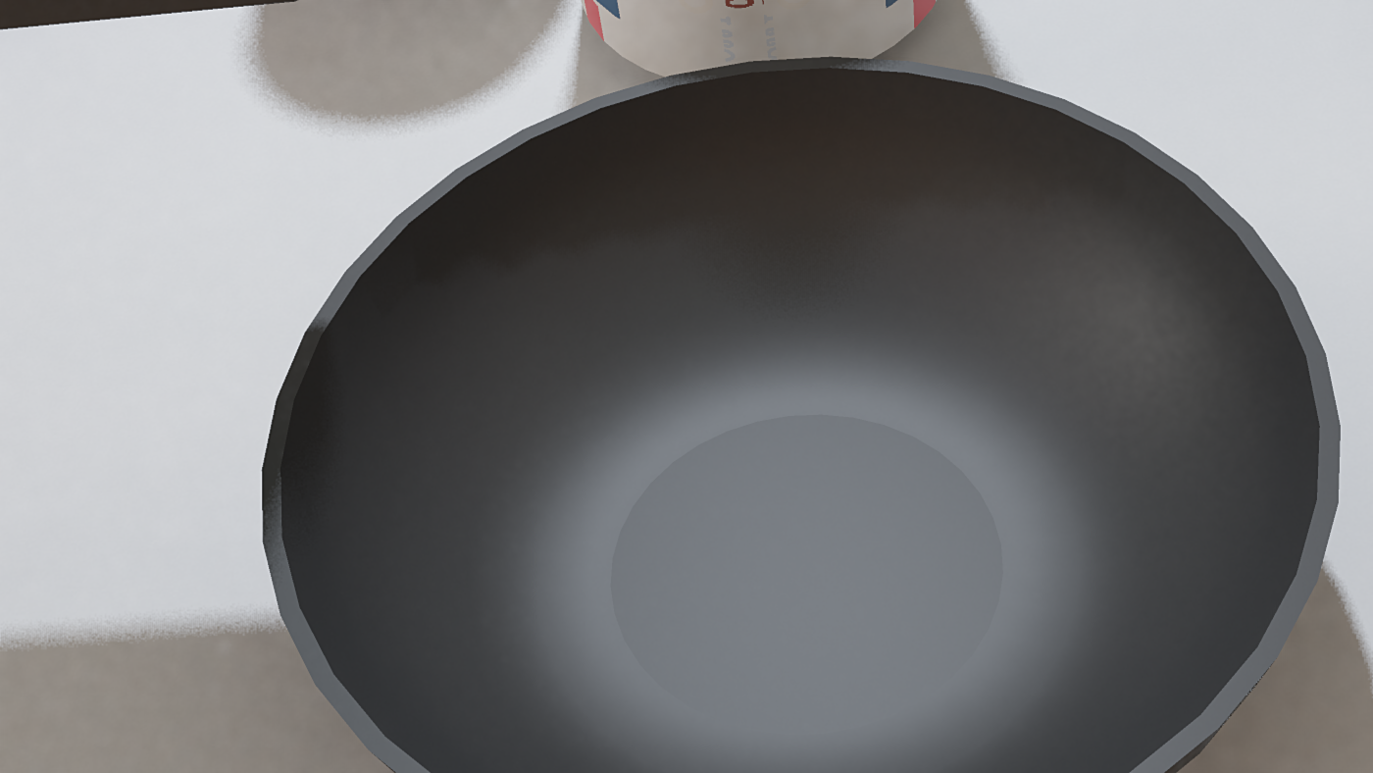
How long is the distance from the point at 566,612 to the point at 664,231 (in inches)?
2.95

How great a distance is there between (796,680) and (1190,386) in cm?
8.1

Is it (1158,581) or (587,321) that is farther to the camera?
(587,321)

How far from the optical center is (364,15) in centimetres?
48.2

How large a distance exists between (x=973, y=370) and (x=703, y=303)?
0.05m

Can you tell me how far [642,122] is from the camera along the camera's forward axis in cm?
39.2

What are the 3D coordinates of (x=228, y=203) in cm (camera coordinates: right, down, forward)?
(-9.3, -3.7, 44.8)

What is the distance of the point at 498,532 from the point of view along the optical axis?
0.37 m

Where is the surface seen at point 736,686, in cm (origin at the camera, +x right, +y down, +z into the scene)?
(0.8, 4.8, 35.4)

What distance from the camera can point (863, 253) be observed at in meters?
0.40

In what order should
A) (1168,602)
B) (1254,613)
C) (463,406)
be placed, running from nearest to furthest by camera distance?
(1254,613) → (1168,602) → (463,406)

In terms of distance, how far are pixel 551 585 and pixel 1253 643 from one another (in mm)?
119

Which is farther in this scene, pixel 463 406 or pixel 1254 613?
pixel 463 406

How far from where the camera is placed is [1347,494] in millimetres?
370

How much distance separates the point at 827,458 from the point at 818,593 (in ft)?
0.09

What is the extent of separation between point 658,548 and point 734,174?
0.07 meters

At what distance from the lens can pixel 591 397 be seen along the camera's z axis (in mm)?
392

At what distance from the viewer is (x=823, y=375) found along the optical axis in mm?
394

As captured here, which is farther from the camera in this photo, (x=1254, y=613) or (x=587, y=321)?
(x=587, y=321)

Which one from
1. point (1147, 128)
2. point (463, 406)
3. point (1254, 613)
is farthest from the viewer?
point (1147, 128)

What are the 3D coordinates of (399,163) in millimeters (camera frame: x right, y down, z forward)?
(-59, -46, 450)

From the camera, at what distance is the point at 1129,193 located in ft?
1.22

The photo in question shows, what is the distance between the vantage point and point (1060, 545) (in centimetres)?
36.4
